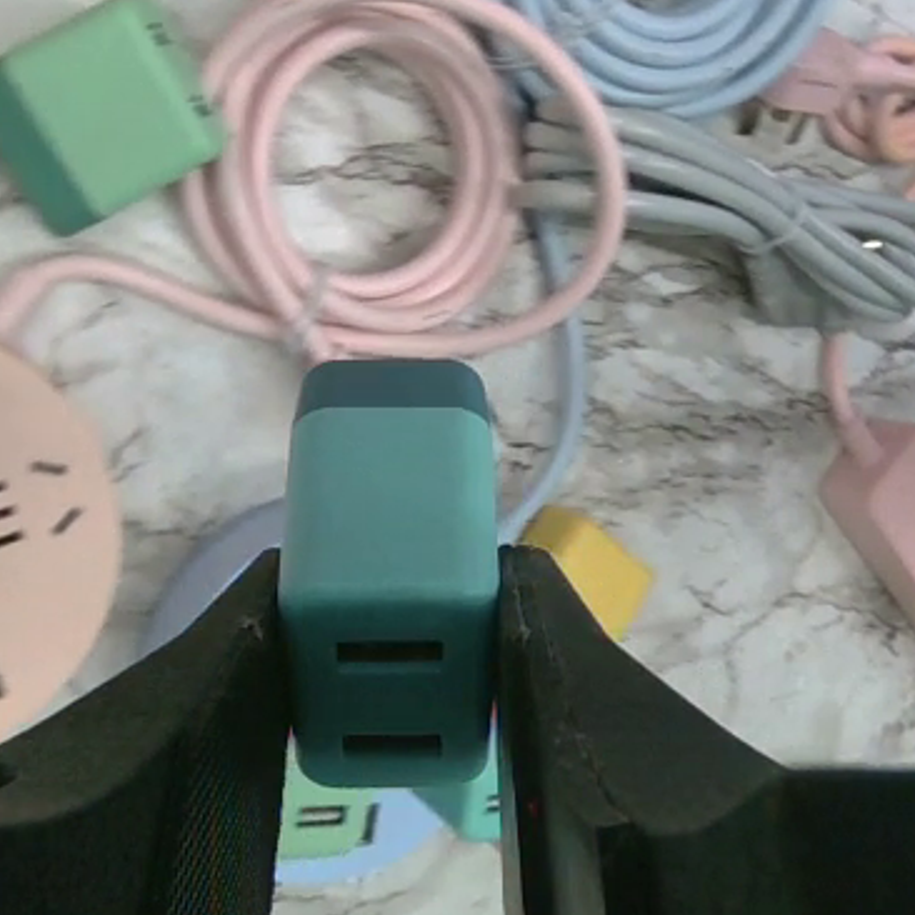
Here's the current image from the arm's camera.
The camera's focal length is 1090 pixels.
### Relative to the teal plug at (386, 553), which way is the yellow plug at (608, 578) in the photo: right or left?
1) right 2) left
1)

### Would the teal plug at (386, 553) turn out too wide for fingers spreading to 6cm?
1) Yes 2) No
2)

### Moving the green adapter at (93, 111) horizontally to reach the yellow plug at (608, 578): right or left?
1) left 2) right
2)

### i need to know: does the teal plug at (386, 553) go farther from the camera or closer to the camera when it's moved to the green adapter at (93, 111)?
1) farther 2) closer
1)

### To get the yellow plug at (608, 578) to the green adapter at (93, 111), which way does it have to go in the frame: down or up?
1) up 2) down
1)

